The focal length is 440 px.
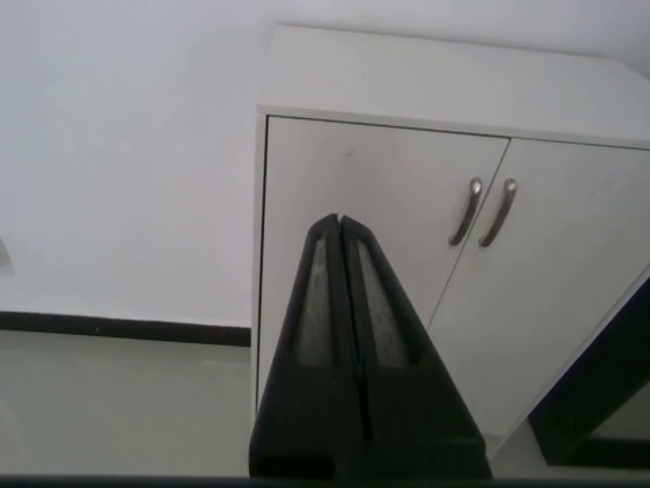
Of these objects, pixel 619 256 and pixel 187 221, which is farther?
pixel 187 221

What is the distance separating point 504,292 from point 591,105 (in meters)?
0.279

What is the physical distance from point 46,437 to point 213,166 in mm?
752

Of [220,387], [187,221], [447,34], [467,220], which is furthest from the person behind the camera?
[220,387]

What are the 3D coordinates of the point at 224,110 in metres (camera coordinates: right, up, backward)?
(-0.185, 0.241, -0.793)

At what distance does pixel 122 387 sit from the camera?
1.090 meters

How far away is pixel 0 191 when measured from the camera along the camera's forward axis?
878mm

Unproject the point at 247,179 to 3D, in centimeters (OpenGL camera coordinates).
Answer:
(-15.3, 12.4, -84.7)

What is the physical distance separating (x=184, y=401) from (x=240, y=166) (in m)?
0.622

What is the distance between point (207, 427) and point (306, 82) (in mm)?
872

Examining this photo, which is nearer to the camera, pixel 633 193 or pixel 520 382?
pixel 633 193

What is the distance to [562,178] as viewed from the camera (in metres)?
0.553

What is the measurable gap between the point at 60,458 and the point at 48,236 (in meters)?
0.506

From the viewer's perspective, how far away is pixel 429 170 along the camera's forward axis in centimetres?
53.2

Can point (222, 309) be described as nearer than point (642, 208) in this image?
No

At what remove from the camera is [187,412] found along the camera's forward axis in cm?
107.0

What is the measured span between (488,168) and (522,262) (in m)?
0.178

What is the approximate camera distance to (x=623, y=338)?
90.5 cm

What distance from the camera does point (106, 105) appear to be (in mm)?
775

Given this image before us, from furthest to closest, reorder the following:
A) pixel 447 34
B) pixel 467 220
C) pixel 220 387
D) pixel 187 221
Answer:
pixel 220 387 > pixel 187 221 > pixel 447 34 > pixel 467 220

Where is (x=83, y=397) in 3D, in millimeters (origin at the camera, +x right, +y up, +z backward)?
(-604, -383, -1058)

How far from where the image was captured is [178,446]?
1017 mm

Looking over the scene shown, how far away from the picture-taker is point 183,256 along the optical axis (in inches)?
39.99
